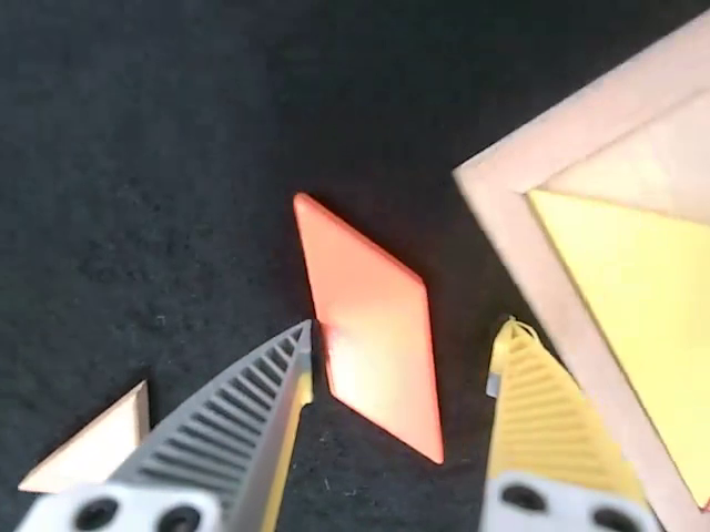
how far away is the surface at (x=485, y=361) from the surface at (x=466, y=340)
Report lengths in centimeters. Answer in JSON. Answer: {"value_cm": 0.8}
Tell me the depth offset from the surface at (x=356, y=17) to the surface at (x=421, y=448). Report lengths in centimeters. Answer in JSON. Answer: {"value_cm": 3.5}
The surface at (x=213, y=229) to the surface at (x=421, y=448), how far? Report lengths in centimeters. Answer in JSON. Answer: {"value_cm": 7.9}
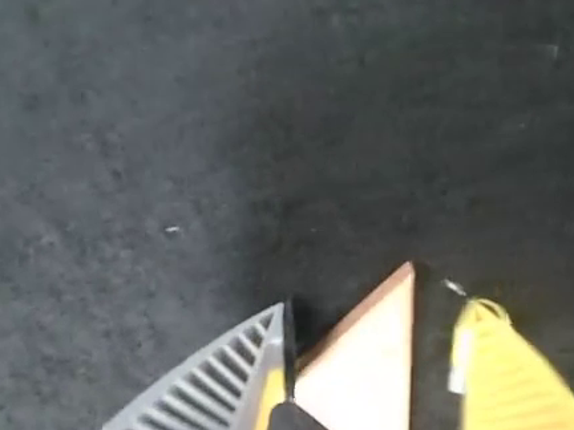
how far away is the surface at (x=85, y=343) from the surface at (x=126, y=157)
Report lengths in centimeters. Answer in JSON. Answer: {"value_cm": 4.1}
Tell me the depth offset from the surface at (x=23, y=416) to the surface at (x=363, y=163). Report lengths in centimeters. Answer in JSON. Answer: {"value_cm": -2.7}
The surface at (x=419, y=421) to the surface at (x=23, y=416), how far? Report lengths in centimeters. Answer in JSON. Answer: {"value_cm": 8.4}
